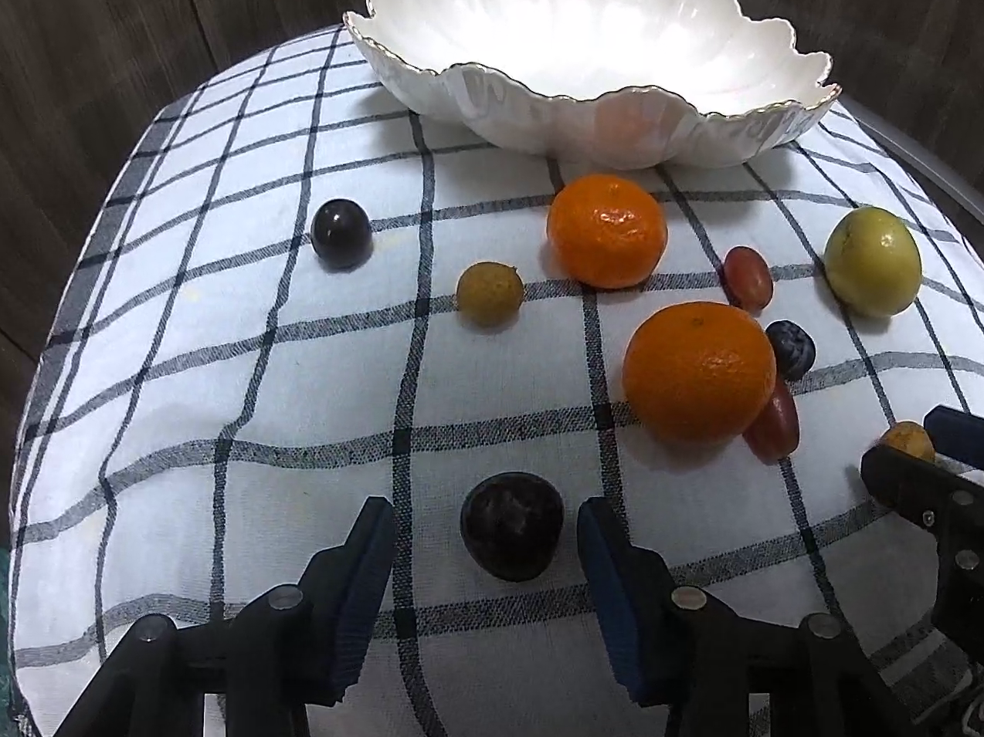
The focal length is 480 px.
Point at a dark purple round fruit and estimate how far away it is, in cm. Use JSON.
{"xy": [514, 512], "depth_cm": 11.0}
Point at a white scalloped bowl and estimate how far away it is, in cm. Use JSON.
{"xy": [570, 59], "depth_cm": 27.1}
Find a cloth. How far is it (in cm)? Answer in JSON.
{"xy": [227, 393], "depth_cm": 15.4}
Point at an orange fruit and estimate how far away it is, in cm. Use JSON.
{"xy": [605, 226], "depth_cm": 14.9}
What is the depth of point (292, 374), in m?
0.158
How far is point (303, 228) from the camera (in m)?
0.197
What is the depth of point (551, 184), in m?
0.206
